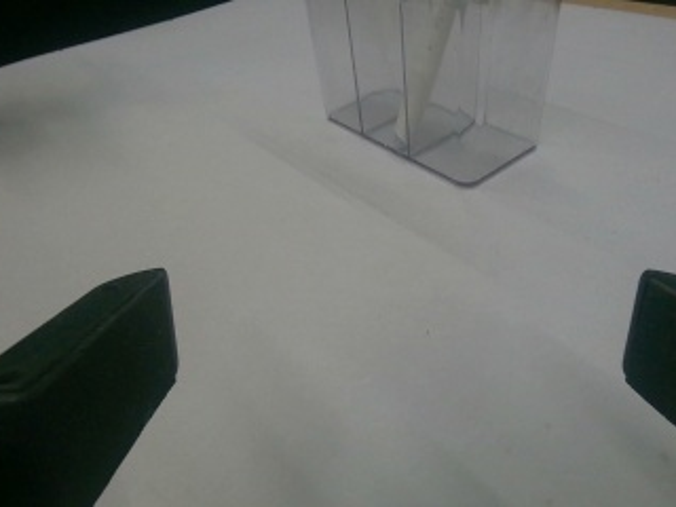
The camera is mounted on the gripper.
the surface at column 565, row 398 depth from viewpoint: 0.140 meters
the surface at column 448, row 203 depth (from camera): 0.220 meters
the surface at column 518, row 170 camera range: 0.233 meters
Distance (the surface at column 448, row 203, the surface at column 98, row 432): 0.185 meters
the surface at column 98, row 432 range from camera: 0.065 meters
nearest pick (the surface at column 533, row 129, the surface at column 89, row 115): the surface at column 533, row 129
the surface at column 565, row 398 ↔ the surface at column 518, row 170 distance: 0.130 meters
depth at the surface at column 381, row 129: 0.259 meters
